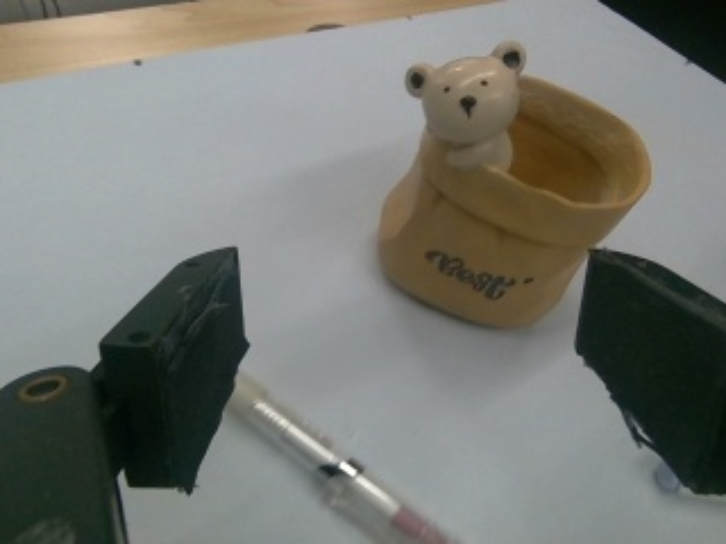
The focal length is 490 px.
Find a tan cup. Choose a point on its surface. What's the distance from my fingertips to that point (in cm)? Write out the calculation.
Where the fingertips would meet: at (404, 280), depth ≈ 11.2 cm
Tan cup: at (488, 232), depth ≈ 16.7 cm
Forward = object depth - fingertip depth = 16.7 - 11.2 = 5.5 cm
Right of the fingertips ≈ 3.4 cm
Down from the fingertips ≈ -1.6 cm
Total distance = √(forward² + right² + down²) = √(5.5² + 3.4² + (-1.6)²) = 6.7 cm
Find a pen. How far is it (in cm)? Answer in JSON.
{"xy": [359, 495], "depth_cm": 16.3}
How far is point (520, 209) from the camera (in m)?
0.16
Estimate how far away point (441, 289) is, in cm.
19.6
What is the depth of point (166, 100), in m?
0.27
